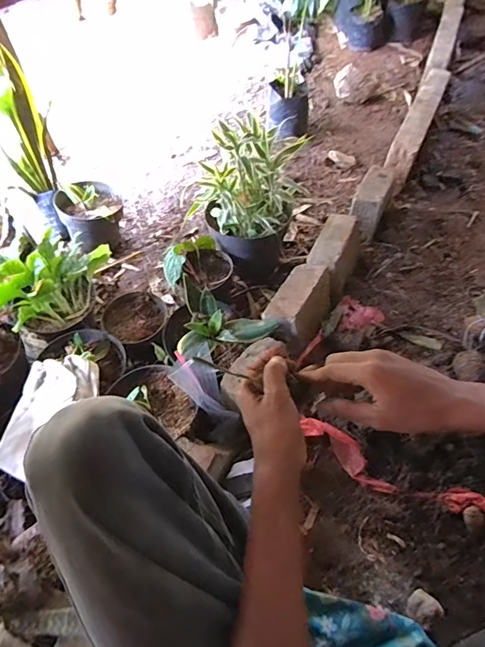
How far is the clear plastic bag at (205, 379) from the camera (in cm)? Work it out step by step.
Opposite edges: (203, 342), (232, 416)
Physical span ≈ 14.8 cm
Span in the image = √((232 - 203)² + (416 - 342)²) = 79 px
Focal length ≈ 420 px
Distance from the camera = focal length × physical span / span in the image = 420 × 14.8 / 79 = 78.7 cm
